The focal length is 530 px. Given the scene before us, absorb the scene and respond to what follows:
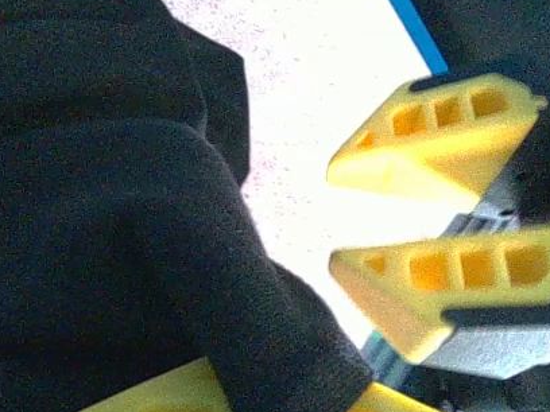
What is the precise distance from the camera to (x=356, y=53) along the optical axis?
53.3 centimetres

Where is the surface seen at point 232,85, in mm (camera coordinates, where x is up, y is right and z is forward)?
(90, -32, 385)

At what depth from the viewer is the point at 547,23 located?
0.576 m

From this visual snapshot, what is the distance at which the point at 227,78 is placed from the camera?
0.385m

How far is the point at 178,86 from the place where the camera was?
10.46 inches

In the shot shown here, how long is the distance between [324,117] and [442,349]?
13.87 inches

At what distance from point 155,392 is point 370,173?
117 mm

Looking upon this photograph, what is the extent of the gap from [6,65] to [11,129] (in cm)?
3.3

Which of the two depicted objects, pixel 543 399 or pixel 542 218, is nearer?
pixel 542 218

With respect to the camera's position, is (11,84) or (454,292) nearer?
(454,292)

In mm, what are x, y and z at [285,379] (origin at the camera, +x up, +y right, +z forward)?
(-23, 1, 71)

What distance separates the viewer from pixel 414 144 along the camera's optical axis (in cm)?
16.2

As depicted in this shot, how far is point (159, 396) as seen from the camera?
72 millimetres

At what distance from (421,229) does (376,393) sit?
18.25 inches

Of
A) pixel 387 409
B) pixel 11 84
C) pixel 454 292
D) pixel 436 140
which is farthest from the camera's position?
pixel 11 84

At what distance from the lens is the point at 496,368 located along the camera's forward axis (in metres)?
0.153

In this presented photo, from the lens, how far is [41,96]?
22.8 cm

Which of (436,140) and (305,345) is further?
(436,140)

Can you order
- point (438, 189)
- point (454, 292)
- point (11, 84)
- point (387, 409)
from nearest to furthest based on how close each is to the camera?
point (387, 409) → point (454, 292) → point (438, 189) → point (11, 84)

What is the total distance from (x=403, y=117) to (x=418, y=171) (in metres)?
0.018

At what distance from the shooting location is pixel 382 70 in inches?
21.79

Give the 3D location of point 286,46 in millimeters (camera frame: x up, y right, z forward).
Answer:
(144, 10, 466)

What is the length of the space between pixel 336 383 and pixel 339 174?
10.8cm
